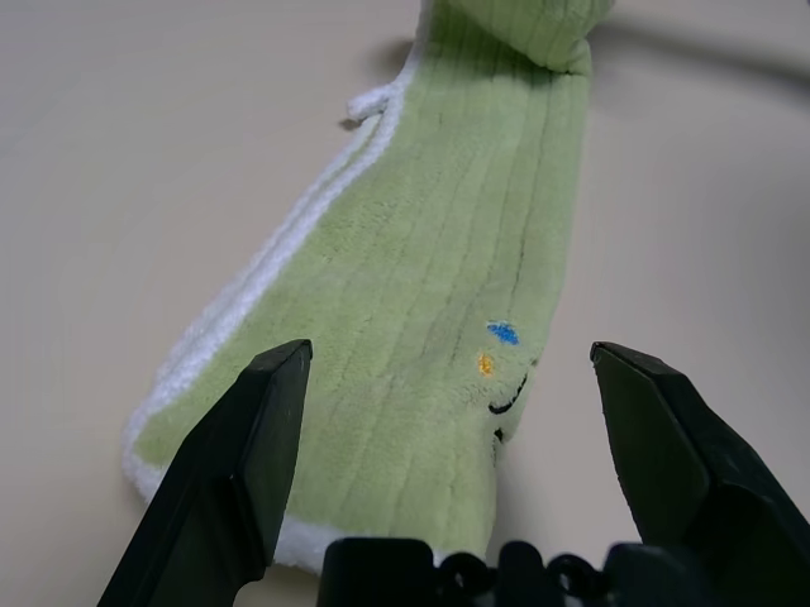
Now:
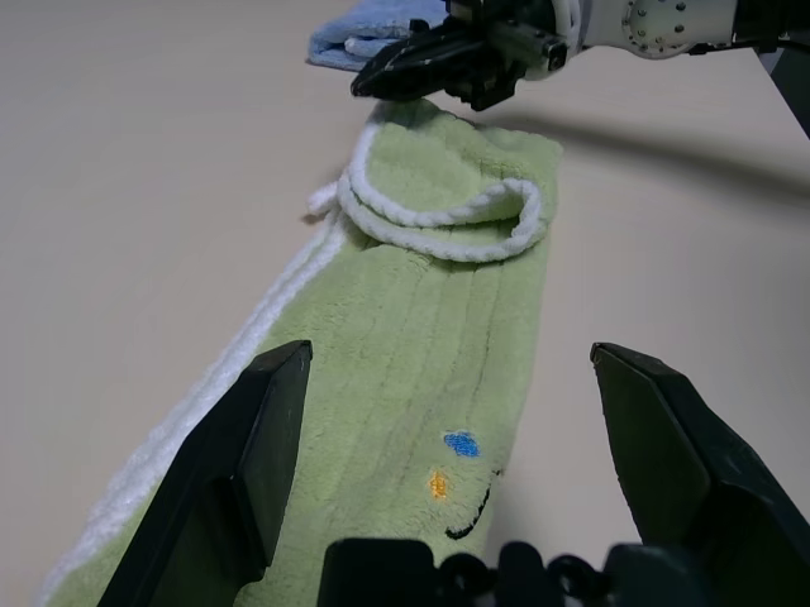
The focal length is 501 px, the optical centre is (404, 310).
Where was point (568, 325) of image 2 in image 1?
[598, 240]
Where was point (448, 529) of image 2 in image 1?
[491, 404]
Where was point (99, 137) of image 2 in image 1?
[124, 26]
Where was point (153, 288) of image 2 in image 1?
[196, 181]
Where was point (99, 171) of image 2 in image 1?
[129, 62]
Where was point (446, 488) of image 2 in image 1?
[491, 368]
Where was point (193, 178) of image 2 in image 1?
[225, 76]
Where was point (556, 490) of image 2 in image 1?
[581, 382]
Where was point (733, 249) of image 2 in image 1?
[761, 180]
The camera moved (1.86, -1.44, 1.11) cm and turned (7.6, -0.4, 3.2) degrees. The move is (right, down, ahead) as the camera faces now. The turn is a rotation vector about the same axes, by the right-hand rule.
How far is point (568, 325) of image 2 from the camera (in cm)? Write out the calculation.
Match in image 1: (598, 240)
Lens distortion: small
Without the rotation = (598, 240) rotated by (-7.6, 0.4, -3.2) degrees = (598, 296)
Disparity in x = 598 − 568 = 30 px
Pixels from centre = 598 − 404 = 194 px
Depth = (focal length × move right − pixels from centre × move ahead) ÷ disparity = (501 × 1.86 − 194 × 1.11) ÷ 30 = (931.86 − 215.34) ÷ 30 = 716.52 ÷ 30 = 23.9 cm
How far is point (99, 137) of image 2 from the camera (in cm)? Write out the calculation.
Match in image 1: (124, 26)
Lens distortion: small
Without the rotation = (124, 26) rotated by (-7.6, 0.4, -3.2) degrees = (133, 123)
Disparity in x = 133 − 99 = 34 px
Pixels from centre = 133 − 404 = -271 px
Depth = (focal length × move right − pixels from centre × move ahead) ÷ disparity = (501 × 1.86 − (-271) × 1.11) ÷ 34 = (931.86 − (-300.81)) ÷ 34 = 1232.67 ÷ 34 = 36.3 cm
